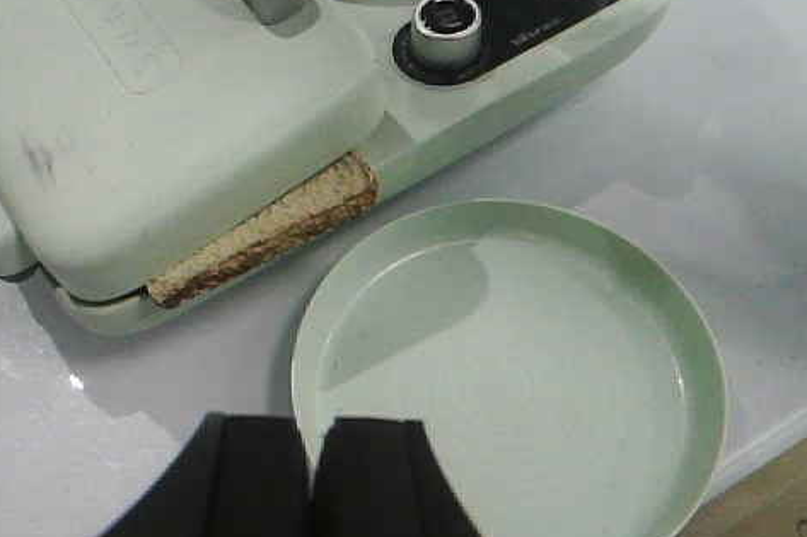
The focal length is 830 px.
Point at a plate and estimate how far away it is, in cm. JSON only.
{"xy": [510, 324], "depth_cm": 39.3}
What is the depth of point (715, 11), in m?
0.489
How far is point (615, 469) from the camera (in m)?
0.355
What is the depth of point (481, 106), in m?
0.393
